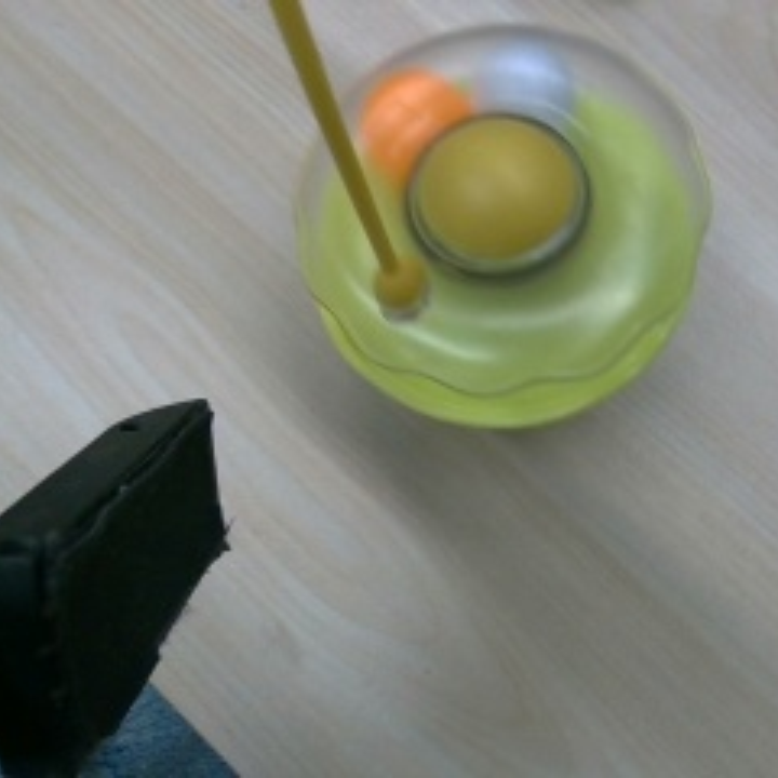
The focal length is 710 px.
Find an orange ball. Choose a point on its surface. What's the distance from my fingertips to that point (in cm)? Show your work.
Where the fingertips would meet: pixel (511, 429), depth: about 11.2 cm
Orange ball: pixel (416, 105), depth: about 14.6 cm
Ahead = object depth - fingertip depth = 14.6 - 11.2 = 3.4 cm
Right of the fingertips: about -1.7 cm
Down from the fingertips: about -6.5 cm
Straight-line distance = sqrt(ahead^2 + right^2 + down^2) = sqrt(3.4^2 + (-1.7)^2 + (-6.5)^2) = 7.5 cm
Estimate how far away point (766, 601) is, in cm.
18.1
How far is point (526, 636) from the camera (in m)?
0.183
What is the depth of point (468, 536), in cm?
18.7
